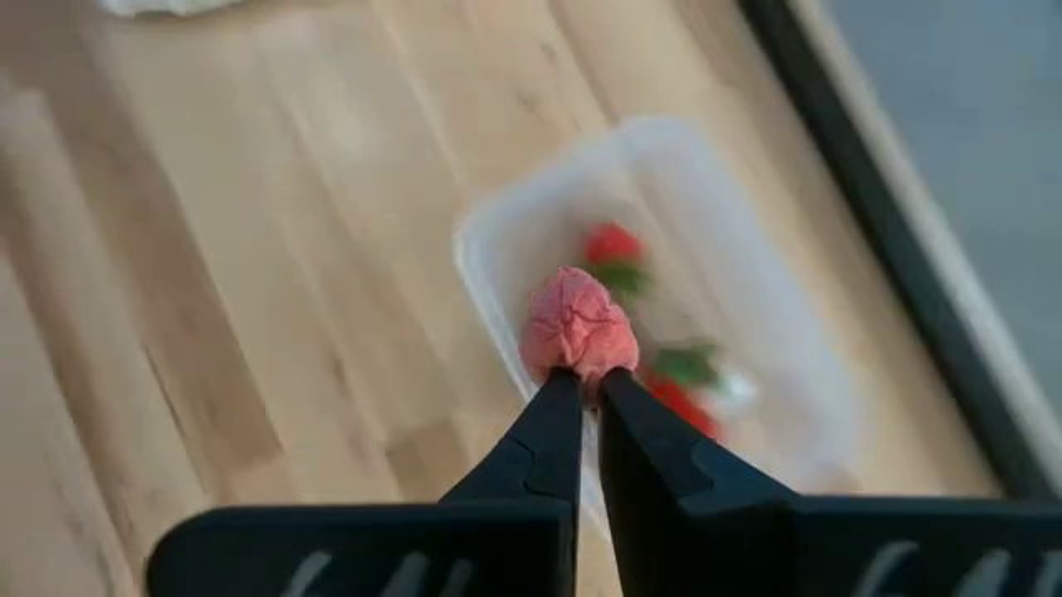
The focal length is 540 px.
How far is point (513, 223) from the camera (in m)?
0.30
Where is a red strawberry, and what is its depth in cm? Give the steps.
Location: (614, 246)
Opposite edges: (587, 245), (638, 240)
Span in the image = √((638 - 587)² + (245 - 240)²) = 51 px
Actual span ≈ 2.9 cm
Depth = focal length × actual span / span in the image = 540 × 2.9 / 51 = 30.7 cm
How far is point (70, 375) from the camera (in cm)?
27.1
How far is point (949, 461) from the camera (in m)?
0.29
